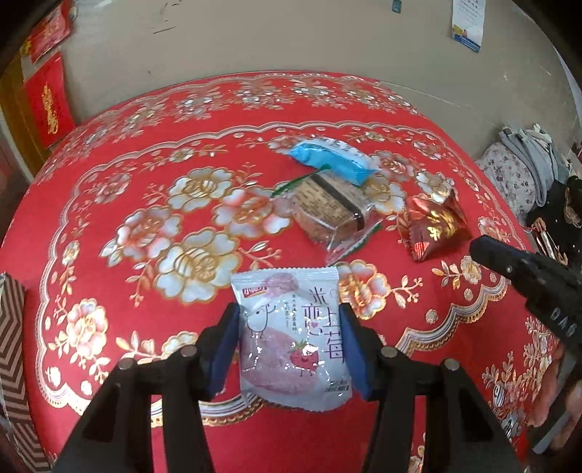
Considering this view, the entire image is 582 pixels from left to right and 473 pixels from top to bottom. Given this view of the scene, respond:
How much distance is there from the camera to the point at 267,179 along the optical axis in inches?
7.43

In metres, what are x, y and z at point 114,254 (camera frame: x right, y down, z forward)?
(-0.139, 0.003, 0.140)

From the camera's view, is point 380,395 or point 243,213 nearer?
point 380,395

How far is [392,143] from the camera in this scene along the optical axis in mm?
247

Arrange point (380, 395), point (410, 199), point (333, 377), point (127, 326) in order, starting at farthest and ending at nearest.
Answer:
point (410, 199)
point (127, 326)
point (333, 377)
point (380, 395)

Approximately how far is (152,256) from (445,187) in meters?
0.306

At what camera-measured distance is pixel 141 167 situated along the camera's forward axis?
0.641 ft

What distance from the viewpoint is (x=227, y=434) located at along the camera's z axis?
88 millimetres

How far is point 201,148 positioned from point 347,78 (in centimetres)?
44.7

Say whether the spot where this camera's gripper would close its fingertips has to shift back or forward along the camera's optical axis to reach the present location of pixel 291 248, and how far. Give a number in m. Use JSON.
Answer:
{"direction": "forward", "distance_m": 0.023}

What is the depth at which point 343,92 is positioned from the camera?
343 millimetres

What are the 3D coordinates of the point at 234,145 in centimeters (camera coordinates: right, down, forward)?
(-5.8, -11.3, 21.7)

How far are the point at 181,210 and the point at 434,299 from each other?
21.1cm

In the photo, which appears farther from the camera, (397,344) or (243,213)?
(243,213)

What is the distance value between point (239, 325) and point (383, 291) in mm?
96

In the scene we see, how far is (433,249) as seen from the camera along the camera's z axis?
0.495 feet

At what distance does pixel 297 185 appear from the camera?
156mm

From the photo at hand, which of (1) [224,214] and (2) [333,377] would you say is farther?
(1) [224,214]

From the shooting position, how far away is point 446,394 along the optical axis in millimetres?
48

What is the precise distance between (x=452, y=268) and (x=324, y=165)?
14.5 cm

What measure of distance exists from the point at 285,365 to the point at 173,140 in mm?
268

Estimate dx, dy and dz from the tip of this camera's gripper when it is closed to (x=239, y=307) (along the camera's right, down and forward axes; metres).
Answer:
(-0.025, -0.004, -0.017)

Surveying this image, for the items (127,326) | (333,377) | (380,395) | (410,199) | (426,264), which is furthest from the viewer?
(410,199)

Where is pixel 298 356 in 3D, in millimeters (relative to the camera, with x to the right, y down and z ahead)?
(5, 49, 95)

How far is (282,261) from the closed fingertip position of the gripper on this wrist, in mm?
33

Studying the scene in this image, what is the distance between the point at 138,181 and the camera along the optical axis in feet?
0.603

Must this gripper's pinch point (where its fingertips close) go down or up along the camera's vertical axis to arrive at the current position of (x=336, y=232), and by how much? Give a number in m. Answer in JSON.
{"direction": "up", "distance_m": 0.046}
